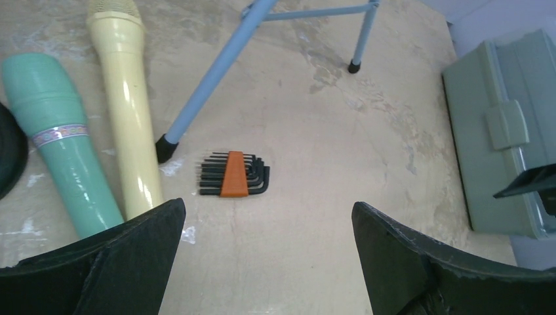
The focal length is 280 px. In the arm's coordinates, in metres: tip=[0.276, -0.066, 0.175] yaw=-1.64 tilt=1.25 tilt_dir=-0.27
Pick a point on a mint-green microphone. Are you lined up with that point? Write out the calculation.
Mint-green microphone: pixel (59, 151)
Where the gripper would land if lowered vertically: (185, 231)
Error right in the picture ≈ -0.111 m
Error up in the picture ≈ 0.048 m
Picture right, in the arm's axes = (cos(yaw), sin(yaw)) = (cos(-1.64), sin(-1.64)) = (-0.069, -0.998)
Picture up, in the arm's axes = (-sin(yaw), cos(yaw)) = (0.998, -0.069)
Move = error right * picture right + error up * picture up = -0.111 * (-0.069, -0.998) + 0.048 * (0.998, -0.069) = (0.056, 0.107) m
Target = tip + move = (0.276, -0.066) + (0.056, 0.107) = (0.332, 0.041) m
Length of the move = sqrt(0.056^2 + 0.107^2) = 0.121 m
Lined up (within 0.02 m)? 0.121 >= 0.02, so no
